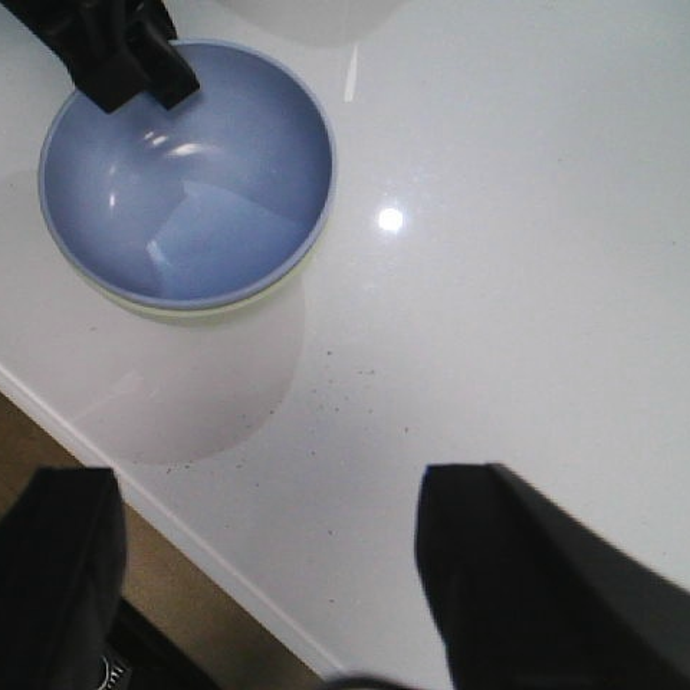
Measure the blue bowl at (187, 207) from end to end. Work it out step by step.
True size ~ 13.3 cm
Edges: (60, 243), (324, 119)
Size in the image = sqrt((324 - 60)**2 + (243 - 119)**2) = 292 px
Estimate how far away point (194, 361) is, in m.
0.360
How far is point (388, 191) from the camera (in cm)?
39.6
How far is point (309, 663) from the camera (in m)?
0.309
